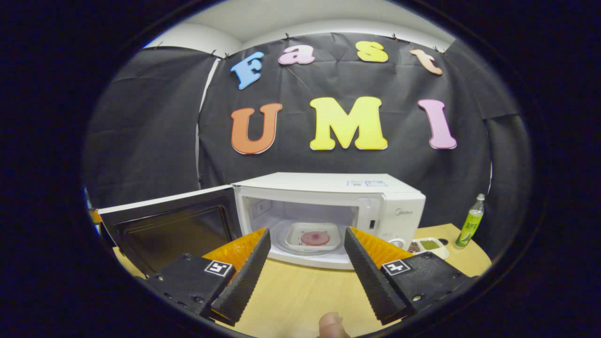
**depth from camera for the point at [313, 257]
Roughly is fine.**
32 centimetres

**Which is closest to the camera between the point at [248, 96] and the point at [207, 262]?**
The point at [207, 262]

**How far from the camera would you say the point at [404, 140] is? Roughly is fine.**
53 centimetres

**Which is more close to camera, the point at [232, 117] or the point at [342, 276]?**
The point at [342, 276]

